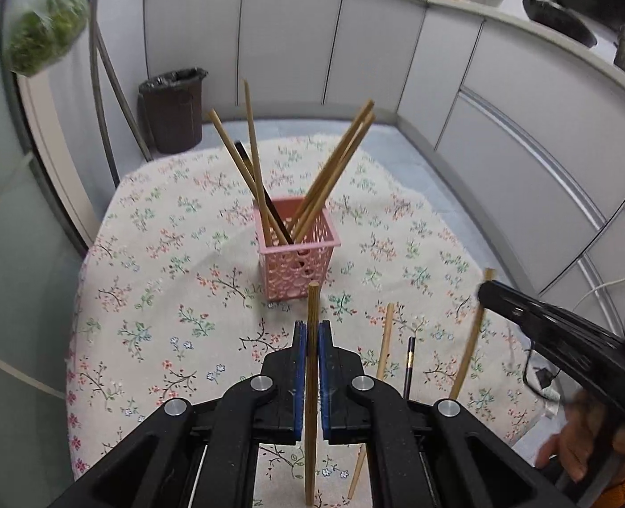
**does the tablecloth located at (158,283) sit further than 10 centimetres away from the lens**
yes

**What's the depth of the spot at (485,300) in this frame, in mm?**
~168 millimetres

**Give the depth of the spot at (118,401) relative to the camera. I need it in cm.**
~21.4 centimetres

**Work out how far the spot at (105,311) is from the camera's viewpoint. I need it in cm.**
~27.7 centimetres

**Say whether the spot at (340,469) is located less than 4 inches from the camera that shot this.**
no

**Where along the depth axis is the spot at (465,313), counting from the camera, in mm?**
~347 millimetres

